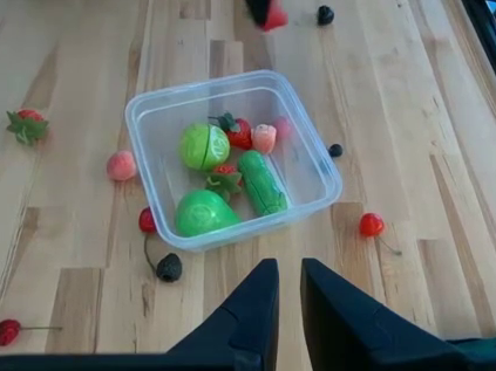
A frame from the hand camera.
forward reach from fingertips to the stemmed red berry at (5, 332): 16.2 cm
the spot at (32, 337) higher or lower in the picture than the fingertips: lower
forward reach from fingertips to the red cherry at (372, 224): 26.5 cm
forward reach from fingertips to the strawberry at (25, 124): 30.9 cm
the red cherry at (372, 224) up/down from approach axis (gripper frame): down by 9.5 cm
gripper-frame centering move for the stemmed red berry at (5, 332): left by 21.8 cm, down by 15.1 cm
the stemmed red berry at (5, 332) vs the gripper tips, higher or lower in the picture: lower
